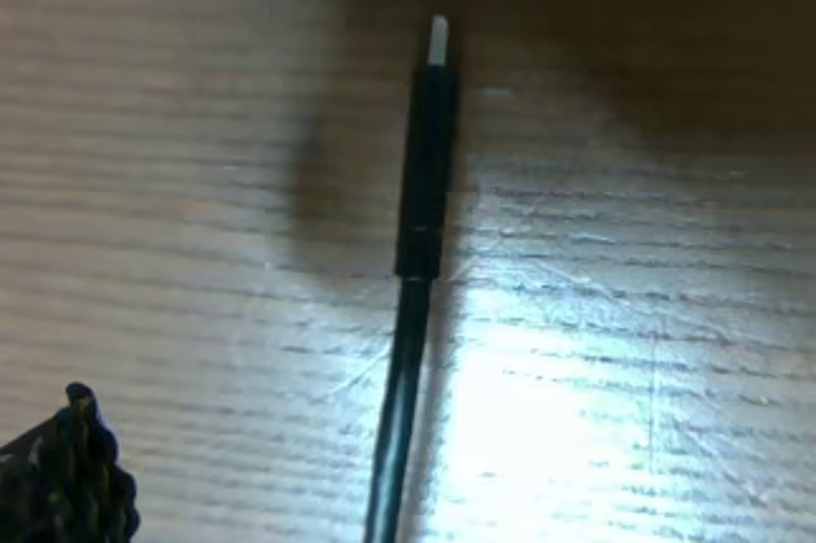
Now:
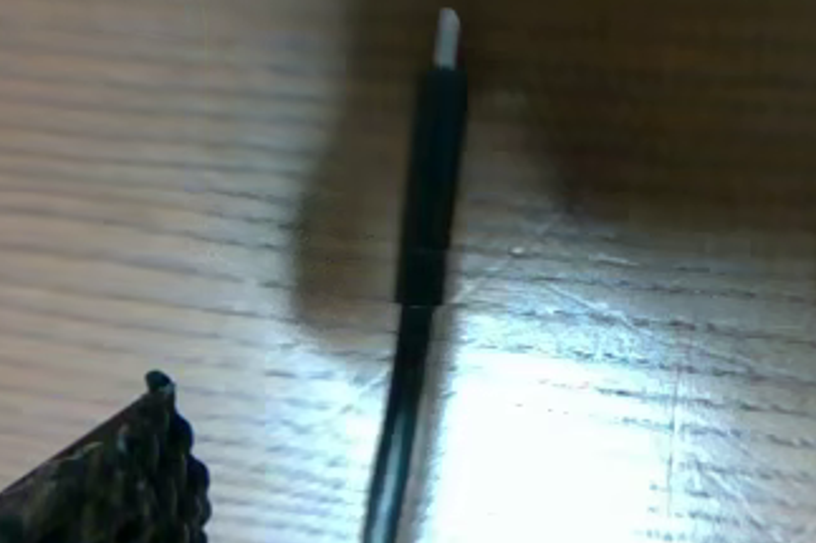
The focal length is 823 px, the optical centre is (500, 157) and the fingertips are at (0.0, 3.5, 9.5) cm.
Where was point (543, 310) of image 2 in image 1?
[531, 285]
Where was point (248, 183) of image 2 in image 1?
[266, 175]
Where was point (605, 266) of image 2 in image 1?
[586, 243]
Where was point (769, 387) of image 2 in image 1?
[737, 351]
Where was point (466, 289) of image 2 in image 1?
[461, 267]
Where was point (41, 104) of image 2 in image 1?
[80, 109]
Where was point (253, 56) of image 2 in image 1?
[268, 61]
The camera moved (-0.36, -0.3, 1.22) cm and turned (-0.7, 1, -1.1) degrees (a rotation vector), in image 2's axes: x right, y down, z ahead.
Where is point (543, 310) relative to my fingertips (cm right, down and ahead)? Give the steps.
Same point in image 1: (531, 285)
Lens distortion: small
Corrected for the turn = (531, 285) rotated by (0.7, -1, 1.1) degrees = (514, 275)
Parallax in y = 275 - 310 = -35 px
Pixels from centre = 275 - 157 = 118 px
Depth = (focal length × move down - pixels from centre × move ahead) / parallax = (823 × (-0.3) - 118 × 1.22) / (-35) = (-246.9 - 143.96) / (-35) = -390.86 / (-35) = 11.2 cm
Right of the camera = (x - centre x) × depth / focal length = (543 - 500) × 11.2 / 823 = 0.6 cm
Down from the camera = (y - centre y) × depth / focal length = (310 - 157) × 11.2 / 823 = 2.1 cm
Offset = (right, down, depth) - fingertips = (0.6, 2.1, 11.2) - (0.0, 3.5, 9.5) = (0.6, -1.4, 1.7) cm
Between the fingers? no
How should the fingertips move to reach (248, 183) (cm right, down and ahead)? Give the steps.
Same point in image 1: (266, 175)
Lens distortion: small
Corrected for the turn = (266, 175) rotated by (0.7, -1, 1.1) degrees = (250, 160)
Parallax in y = 160 - 183 = -23 px
Pixels from centre = 160 - 157 = 3 px
Depth = (focal length × move down - pixels from centre × move ahead) / parallax = (823 × (-0.3) - 3 × 1.22) / (-23) = (-246.9 - 3.66) / (-23) = -250.56 / (-23) = 10.9 cm
Right of the camera = (x - centre x) × depth / focal length = (248 - 500) × 10.9 / 823 = -3.3 cm
Down from the camera = (y - centre y) × depth / focal length = (183 - 157) × 10.9 / 823 = 0.3 cm
Offset = (right, down, depth) - fingertips = (-3.3, 0.3, 10.9) - (0.0, 3.5, 9.5) = (-3.3, -3.2, 1.4) cm
Between the fingers? no
